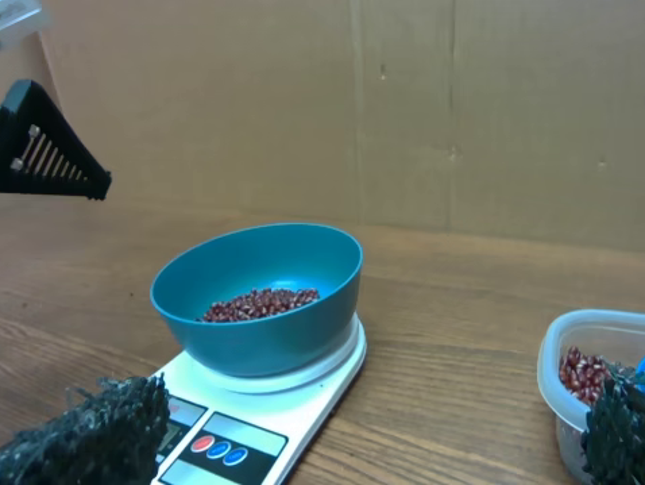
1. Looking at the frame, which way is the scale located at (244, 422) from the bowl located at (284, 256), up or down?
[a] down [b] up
[a] down
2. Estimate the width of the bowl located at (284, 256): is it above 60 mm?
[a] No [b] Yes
[b] Yes
